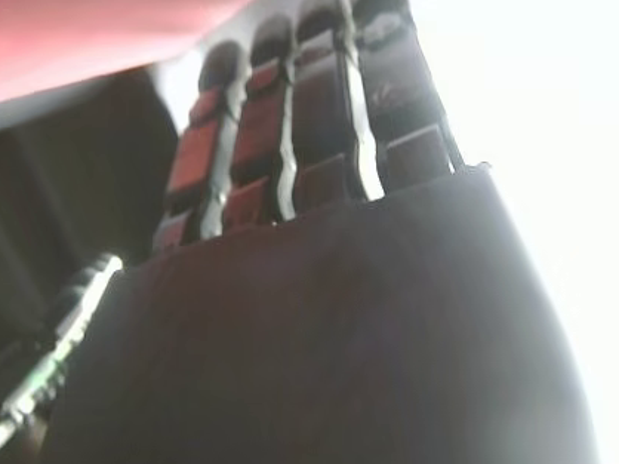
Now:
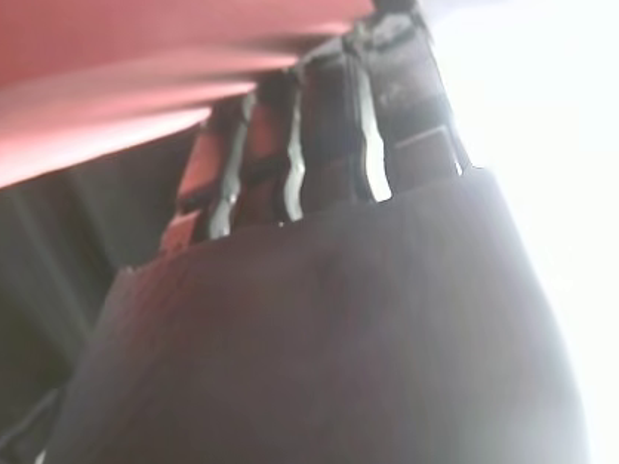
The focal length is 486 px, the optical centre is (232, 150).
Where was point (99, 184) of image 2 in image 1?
[47, 151]
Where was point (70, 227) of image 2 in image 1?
[17, 194]
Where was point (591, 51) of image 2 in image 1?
[521, 15]
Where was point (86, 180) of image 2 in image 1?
[33, 146]
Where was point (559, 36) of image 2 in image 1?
[493, 1]
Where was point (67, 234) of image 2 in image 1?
[14, 202]
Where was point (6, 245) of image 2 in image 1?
out of view
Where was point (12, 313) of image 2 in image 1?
out of view
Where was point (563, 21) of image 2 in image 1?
out of view
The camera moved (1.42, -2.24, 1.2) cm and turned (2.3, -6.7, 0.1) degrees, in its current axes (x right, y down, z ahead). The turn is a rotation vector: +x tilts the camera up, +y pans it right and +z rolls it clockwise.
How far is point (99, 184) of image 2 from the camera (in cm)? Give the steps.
In image 1: (47, 151)
Lens distortion: small
Without the rotation = (47, 151) rotated by (-2.3, 6.7, -0.1) degrees = (109, 170)
Disparity in y = 170 − 184 = -14 px
Pixels from centre = 170 − 150 = 20 px
Depth = (focal length × move down − pixels from centre × move ahead) / disparity = (486 × (-2.24) − 20 × 1.2) / (-14) = (-1088.64 − 24) / (-14) = -1112.64 / (-14) = 79.5 cm
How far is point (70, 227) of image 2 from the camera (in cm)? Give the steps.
In image 1: (17, 194)
Lens distortion: small
Without the rotation = (17, 194) rotated by (-2.3, 6.7, -0.1) degrees = (81, 212)
Disparity in y = 212 − 227 = -15 px
Pixels from centre = 212 − 150 = 62 px
Depth = (focal length × move down − pixels from centre × move ahead) / disparity = (486 × (-2.24) − 62 × 1.2) / (-15) = (-1088.64 − 74.4) / (-15) = -1163.04 / (-15) = 77.5 cm
